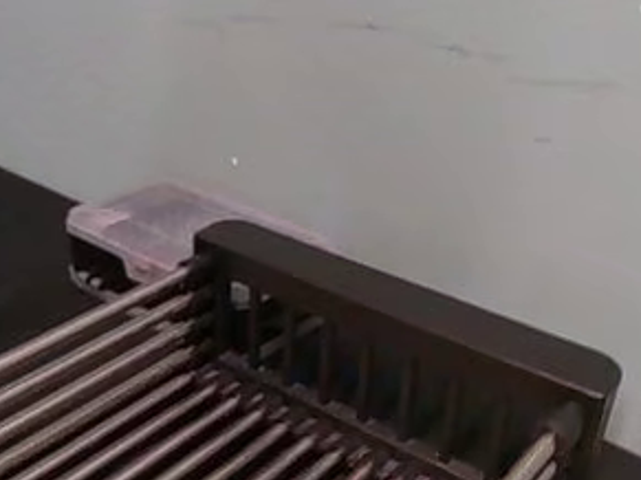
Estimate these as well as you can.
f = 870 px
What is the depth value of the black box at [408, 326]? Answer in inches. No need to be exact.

That's 15in.

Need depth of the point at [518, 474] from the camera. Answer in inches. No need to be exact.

It's roughly 12in from the lens.

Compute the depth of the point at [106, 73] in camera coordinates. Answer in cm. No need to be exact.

63cm, roughly.

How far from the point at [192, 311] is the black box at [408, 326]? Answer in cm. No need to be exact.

roughly 12cm

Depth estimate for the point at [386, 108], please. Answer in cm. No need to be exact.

Estimated at 48cm.

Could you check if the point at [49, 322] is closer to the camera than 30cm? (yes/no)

no

